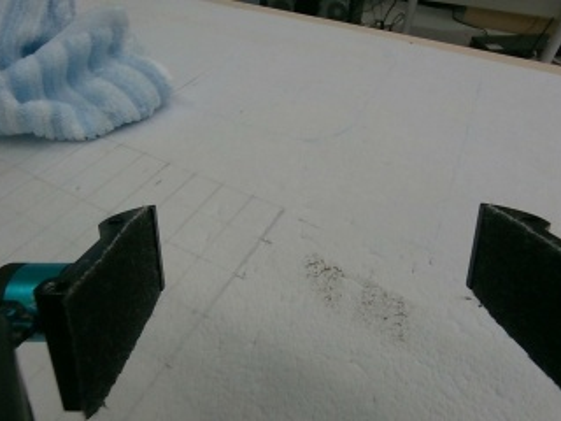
Q: Please give distance of the point at (304, 267) from the towel near (27, 72). Give it in m.
A: 0.202 metres.
Q: What's the z-distance of the point at (97, 28) from the camera, in m?
A: 0.246 metres.
Q: Distance of the point at (432, 402) from the lens, in m?
A: 0.134 metres.
Q: Figure out whether the towel near (27, 72) or the point at (304, 267) is nearer the camera.
A: The point at (304, 267).
Q: Report the depth value at the point at (432, 72). Give it in m.
A: 0.319 metres.
Q: What's the 3D distance the point at (432, 402) to the point at (497, 190), in m?
A: 0.132 metres.
